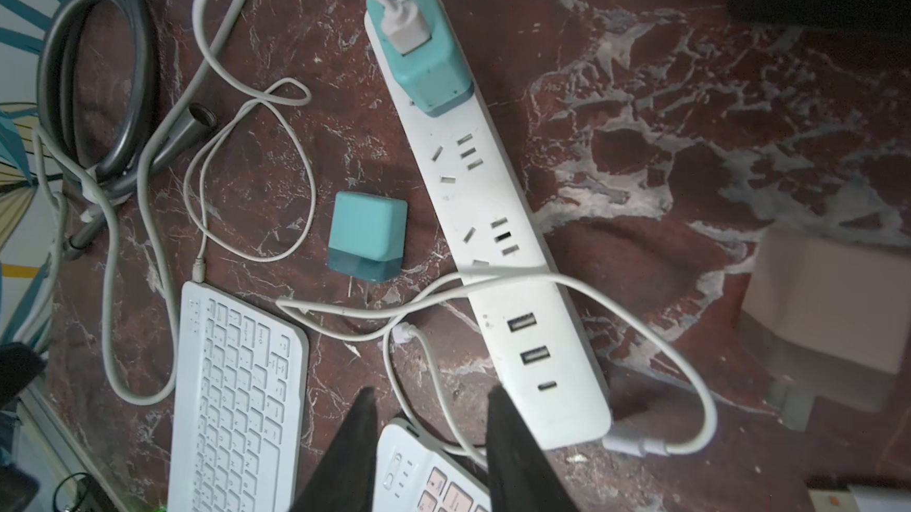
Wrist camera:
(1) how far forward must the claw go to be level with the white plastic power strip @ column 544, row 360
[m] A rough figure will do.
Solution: 0.05 metres
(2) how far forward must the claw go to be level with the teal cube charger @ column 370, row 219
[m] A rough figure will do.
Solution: 0.11 metres
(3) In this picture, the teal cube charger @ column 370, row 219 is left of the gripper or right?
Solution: left
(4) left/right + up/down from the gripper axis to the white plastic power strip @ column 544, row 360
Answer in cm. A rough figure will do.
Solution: 5 centimetres to the right, then 4 centimetres down
